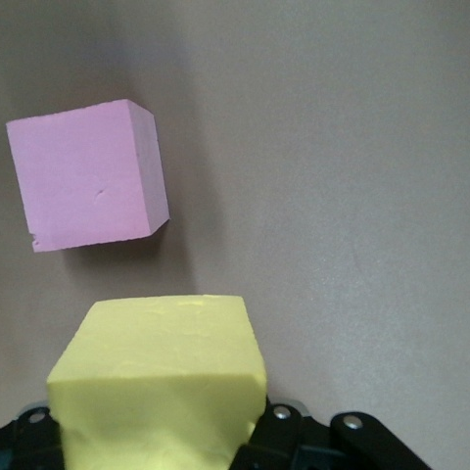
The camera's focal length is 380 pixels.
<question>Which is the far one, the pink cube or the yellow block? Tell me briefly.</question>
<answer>The pink cube sits farther back.</answer>
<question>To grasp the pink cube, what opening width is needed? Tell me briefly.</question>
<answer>Looks like 8 cm.</answer>
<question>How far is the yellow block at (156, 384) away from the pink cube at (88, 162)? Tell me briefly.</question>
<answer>They're about 11 cm apart.</answer>
